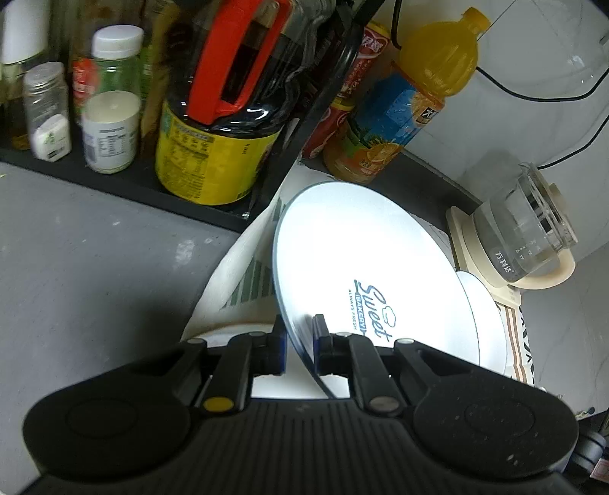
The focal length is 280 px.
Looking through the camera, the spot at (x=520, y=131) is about 334 mm away.
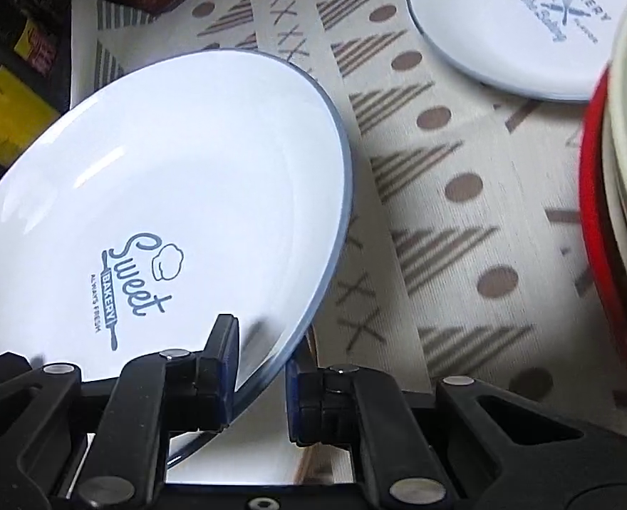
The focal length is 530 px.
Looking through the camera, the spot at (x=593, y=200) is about 128 mm away.
